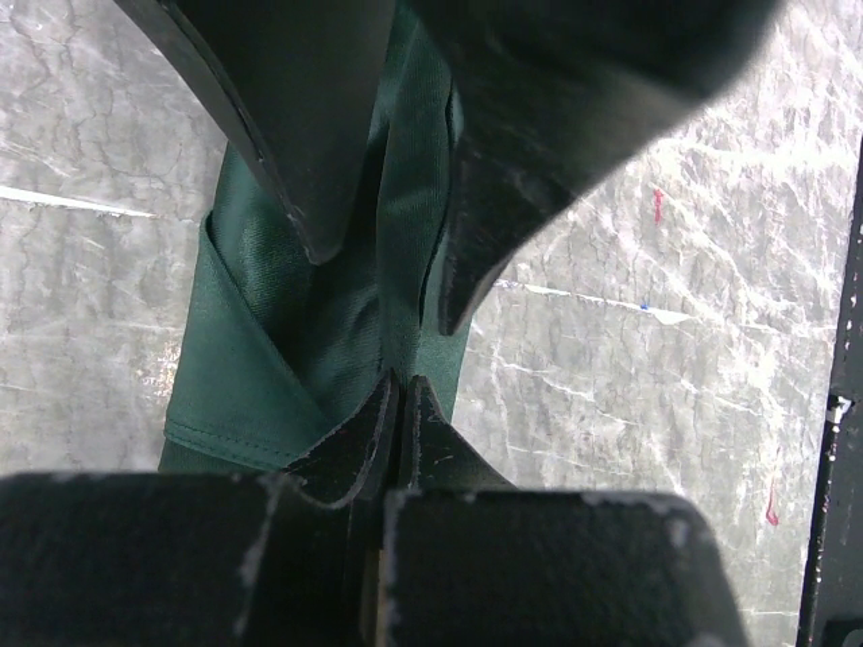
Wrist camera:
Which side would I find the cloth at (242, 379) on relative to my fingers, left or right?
left
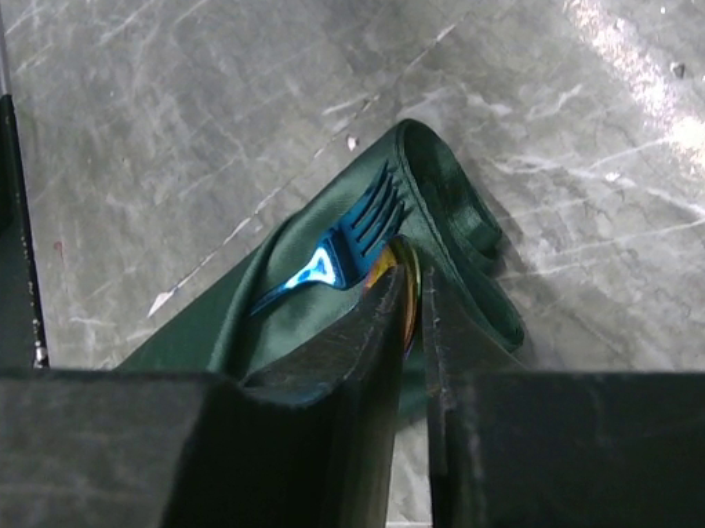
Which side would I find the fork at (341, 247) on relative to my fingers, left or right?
left
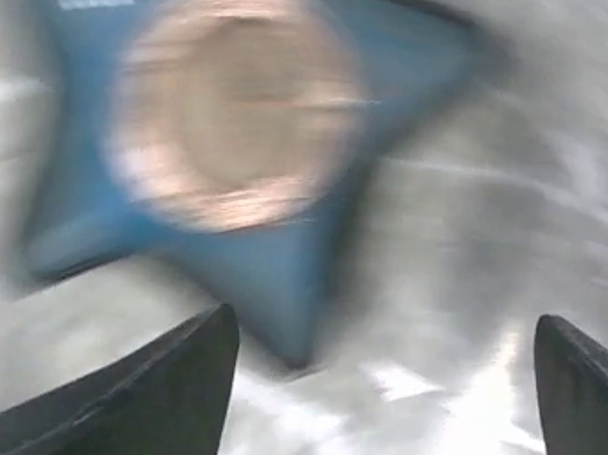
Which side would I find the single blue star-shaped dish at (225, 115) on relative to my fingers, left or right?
left
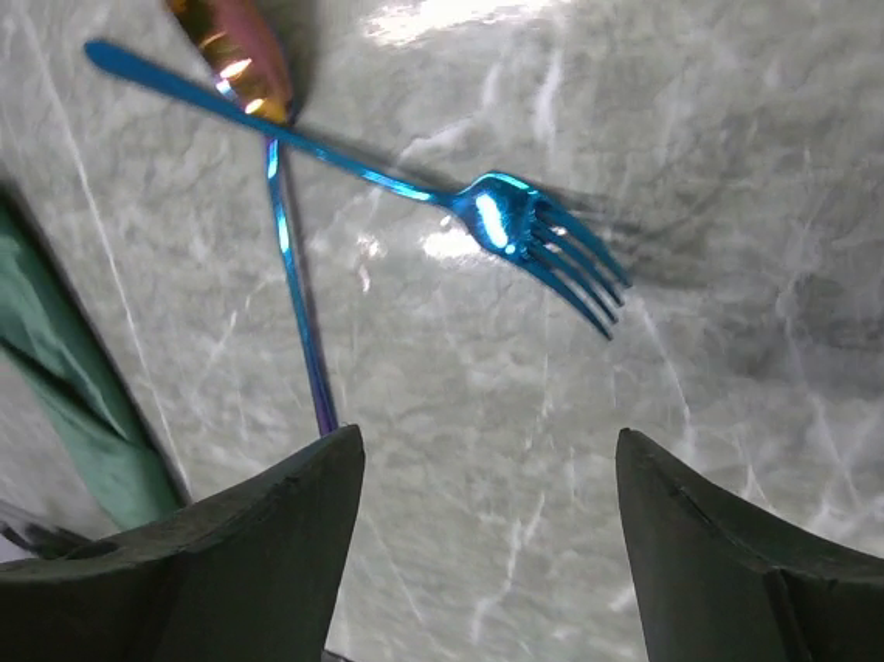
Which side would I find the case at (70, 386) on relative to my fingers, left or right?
left
